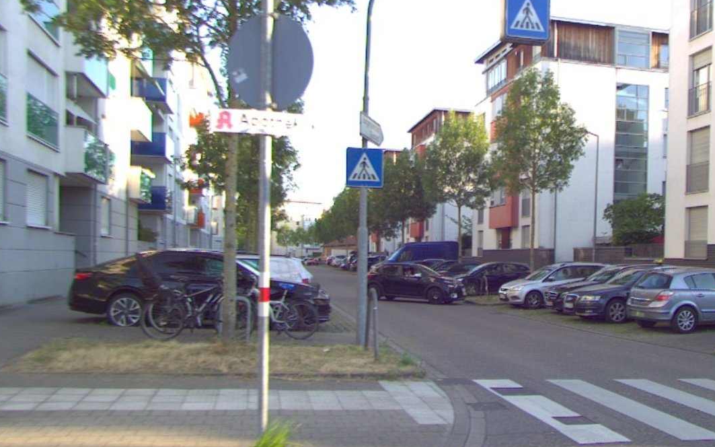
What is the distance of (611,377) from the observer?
27.7ft

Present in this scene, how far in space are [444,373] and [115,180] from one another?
71.9 feet

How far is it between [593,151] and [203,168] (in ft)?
80.6

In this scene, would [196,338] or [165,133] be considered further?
[165,133]

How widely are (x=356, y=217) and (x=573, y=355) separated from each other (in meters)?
49.1

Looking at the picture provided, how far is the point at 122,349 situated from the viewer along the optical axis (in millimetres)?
9051

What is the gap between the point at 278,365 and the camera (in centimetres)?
821

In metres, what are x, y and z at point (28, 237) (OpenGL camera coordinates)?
(-8.03, -0.39, -17.57)

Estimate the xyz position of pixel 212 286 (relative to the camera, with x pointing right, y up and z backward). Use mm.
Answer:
(-2222, -954, -10682)

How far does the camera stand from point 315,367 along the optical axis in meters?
8.22

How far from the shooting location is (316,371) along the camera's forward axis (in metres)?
8.03

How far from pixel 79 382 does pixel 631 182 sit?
1542 inches

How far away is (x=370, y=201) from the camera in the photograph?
165 ft

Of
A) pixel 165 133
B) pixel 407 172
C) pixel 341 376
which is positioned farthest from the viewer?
pixel 407 172

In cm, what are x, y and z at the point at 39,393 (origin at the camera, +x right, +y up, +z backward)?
(-297, -155, -659)

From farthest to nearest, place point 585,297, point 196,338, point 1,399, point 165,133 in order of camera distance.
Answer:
point 165,133
point 585,297
point 196,338
point 1,399

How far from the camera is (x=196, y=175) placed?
23.6 m

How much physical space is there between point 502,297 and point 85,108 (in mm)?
15347

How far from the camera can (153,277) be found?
34.1ft

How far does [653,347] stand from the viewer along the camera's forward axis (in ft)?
39.6

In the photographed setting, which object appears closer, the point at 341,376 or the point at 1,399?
the point at 1,399

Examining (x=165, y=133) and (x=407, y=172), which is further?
(x=407, y=172)

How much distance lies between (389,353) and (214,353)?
7.84 ft
